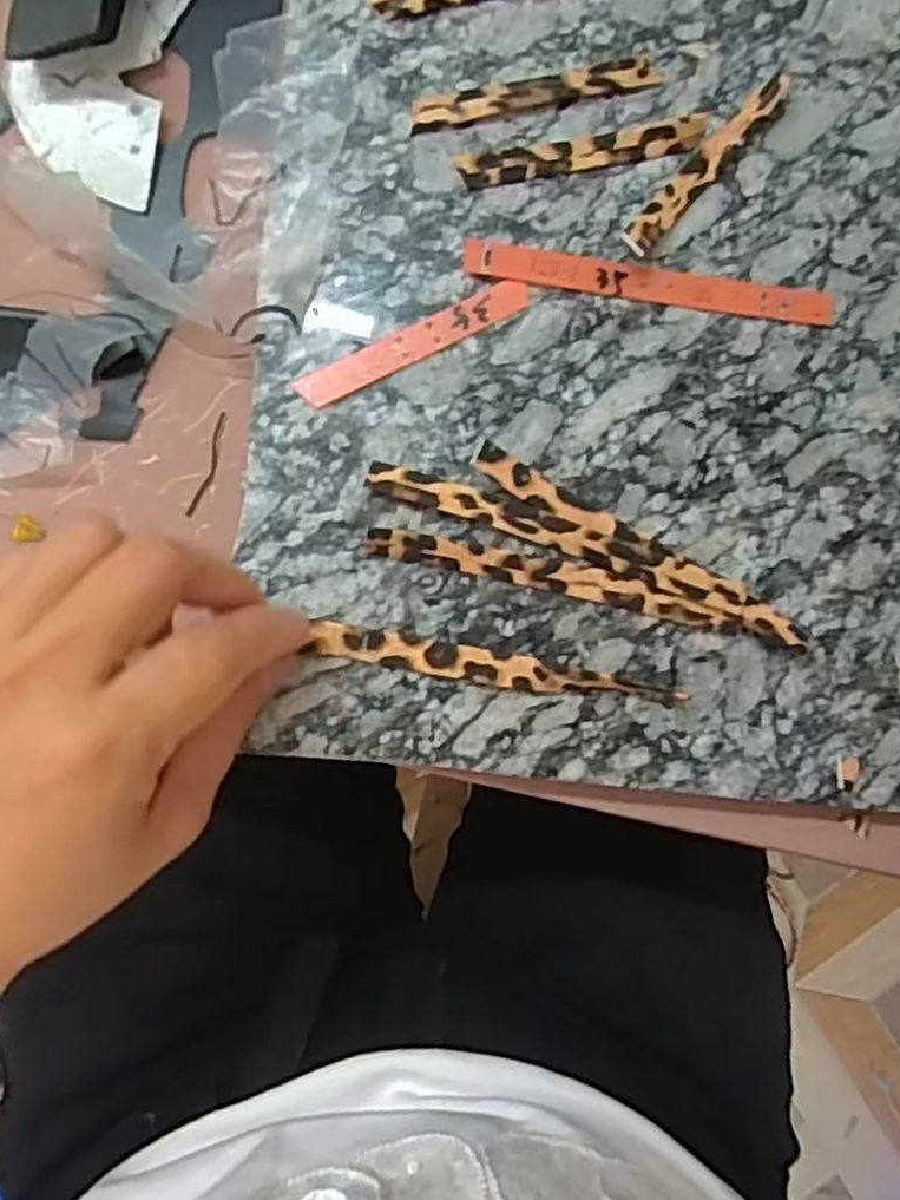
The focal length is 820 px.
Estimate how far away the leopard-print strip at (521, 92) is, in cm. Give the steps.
Edge pixels: (410, 119), (655, 69)
Actual size ≈ 8.7 cm
Apparent size = √((655 - 410)² + (119 - 69)²) = 250 px
Depth = focal length × actual size / apparent size = 820 × 8.7 / 250 = 28.5 cm
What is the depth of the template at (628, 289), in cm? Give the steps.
Edge pixels: (464, 256), (835, 315)
Actual size ≈ 13.1 cm
Apparent size = √((835 - 464)² + (315 - 256)²) = 376 px
Depth = focal length × actual size / apparent size = 820 × 13.1 / 376 = 28.6 cm
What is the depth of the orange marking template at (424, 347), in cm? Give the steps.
Edge pixels: (303, 401), (526, 287)
Actual size ≈ 8.5 cm
Apparent size = √((526 - 303)² + (401 - 287)²) = 250 px
Depth = focal length × actual size / apparent size = 820 × 8.5 / 250 = 27.9 cm
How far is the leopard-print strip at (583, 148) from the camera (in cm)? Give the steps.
Edge pixels: (460, 176), (707, 132)
Actual size ≈ 8.7 cm
Apparent size = √((707 - 460)² + (176 - 132)²) = 251 px
Depth = focal length × actual size / apparent size = 820 × 8.7 / 251 = 28.4 cm
